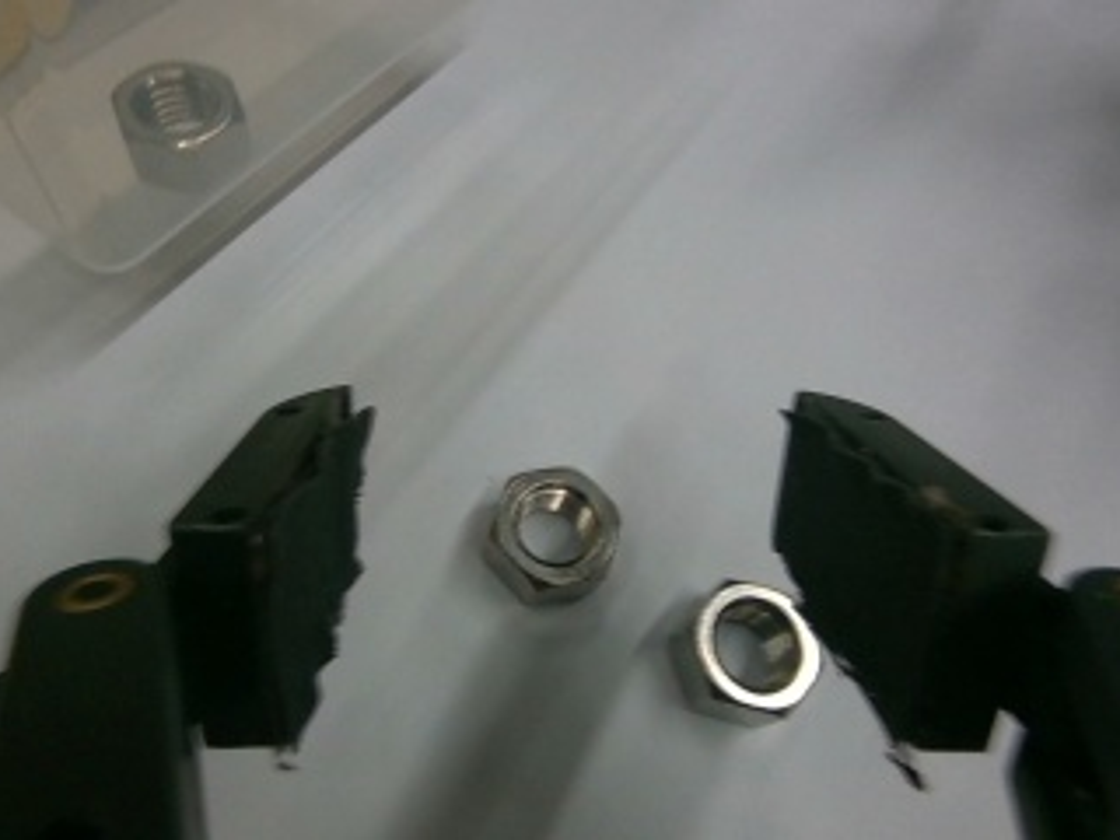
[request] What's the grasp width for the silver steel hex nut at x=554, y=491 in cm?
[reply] 2 cm
